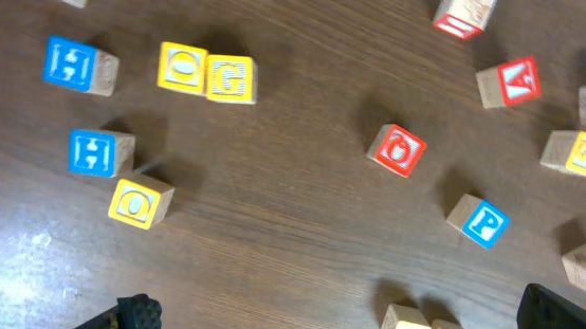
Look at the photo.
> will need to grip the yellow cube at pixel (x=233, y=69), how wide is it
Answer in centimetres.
3.3 centimetres.
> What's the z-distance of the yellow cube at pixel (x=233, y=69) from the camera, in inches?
9.4 inches.
